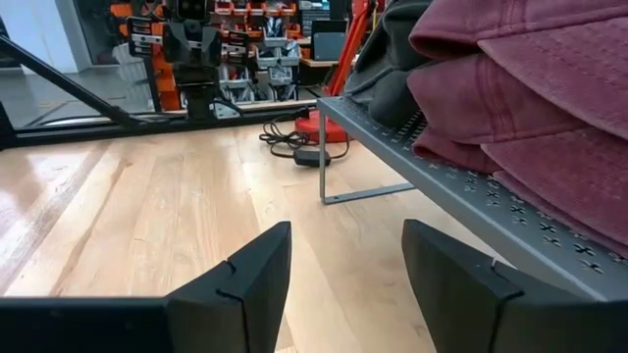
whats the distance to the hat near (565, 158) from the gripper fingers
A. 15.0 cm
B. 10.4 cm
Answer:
B. 10.4 cm
